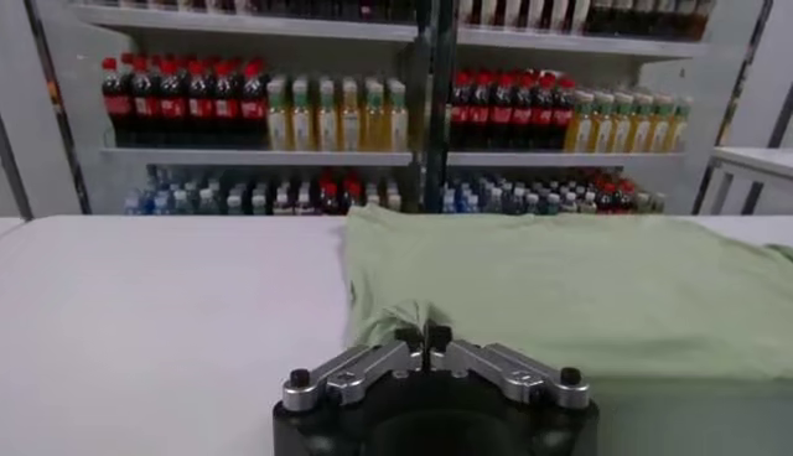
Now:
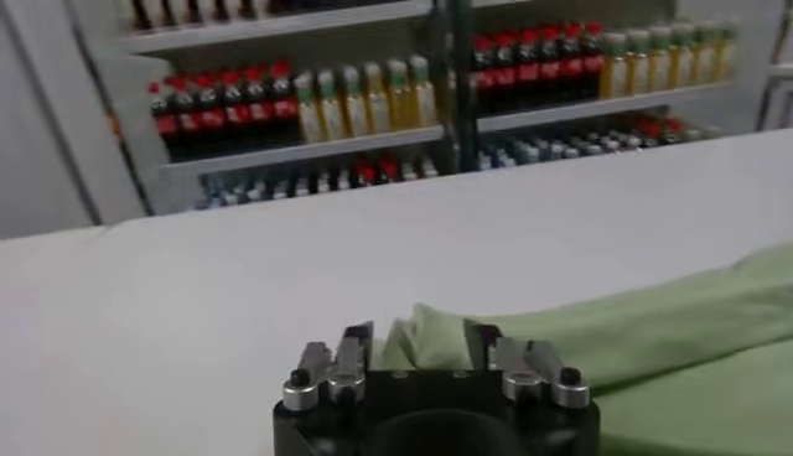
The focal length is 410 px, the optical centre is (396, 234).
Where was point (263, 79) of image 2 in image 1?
[233, 76]
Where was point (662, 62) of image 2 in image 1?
[622, 126]
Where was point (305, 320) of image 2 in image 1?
[242, 367]
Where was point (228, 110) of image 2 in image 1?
[191, 102]
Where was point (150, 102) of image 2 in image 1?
[103, 77]
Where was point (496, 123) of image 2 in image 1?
[464, 159]
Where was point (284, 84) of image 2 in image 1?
[255, 85]
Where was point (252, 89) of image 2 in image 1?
[219, 84]
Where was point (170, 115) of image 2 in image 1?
[123, 96]
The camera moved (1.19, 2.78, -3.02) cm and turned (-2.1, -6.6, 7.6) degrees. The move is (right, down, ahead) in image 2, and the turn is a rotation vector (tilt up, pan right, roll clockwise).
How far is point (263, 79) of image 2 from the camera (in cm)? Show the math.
Same point in image 1: (233, 76)
Lens distortion: small
Corrected for the turn = (233, 76) rotated by (2.1, 6.6, -7.6) degrees = (264, 85)
Shift in y = 85 - 79 = 6 px, too small to triangulate
Depth by eye: about 121.0 cm
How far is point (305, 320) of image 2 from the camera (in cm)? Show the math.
Same point in image 1: (242, 367)
Lens distortion: small
Corrected for the turn = (242, 367) rotated by (2.1, 6.6, -7.6) degrees = (312, 362)
Shift in y = 362 - 320 = 42 px
Pixels from centre = 362 - 234 = 128 px
Depth = (focal length * move down - pixels from centre * move ahead) / shift = (410 * 2.78 - 128 * (-3.02)) / 42 = (1139.8 - (-386.56)) / 42 = 1526.36 / 42 = 36.3 cm
